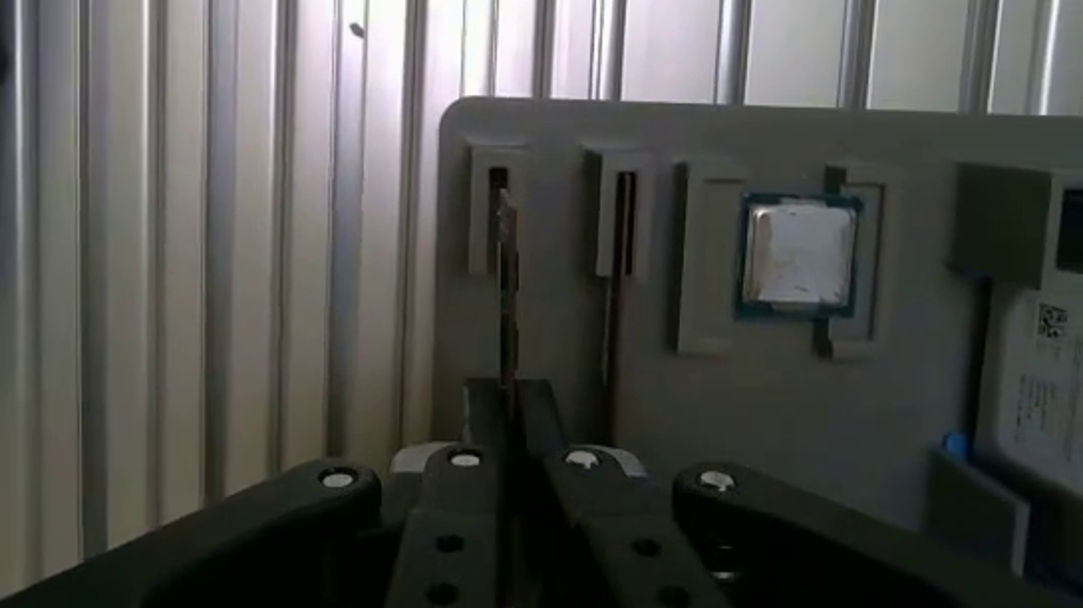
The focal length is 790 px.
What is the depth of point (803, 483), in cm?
25.0
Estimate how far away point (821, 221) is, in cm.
23.0
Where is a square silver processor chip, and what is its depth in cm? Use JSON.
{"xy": [797, 249], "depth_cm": 23.1}
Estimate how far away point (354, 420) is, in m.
0.254
